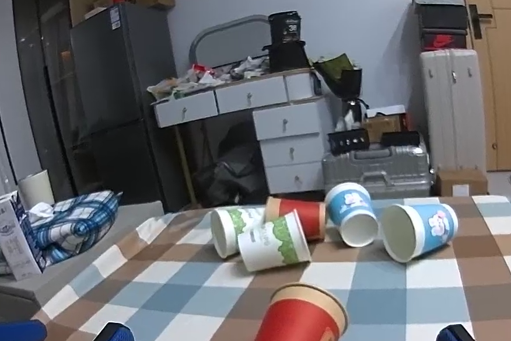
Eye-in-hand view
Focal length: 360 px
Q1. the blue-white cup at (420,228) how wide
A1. 0.06 meters

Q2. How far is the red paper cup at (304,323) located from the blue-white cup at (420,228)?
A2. 0.20 meters

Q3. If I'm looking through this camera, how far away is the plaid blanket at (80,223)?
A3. 0.48 meters

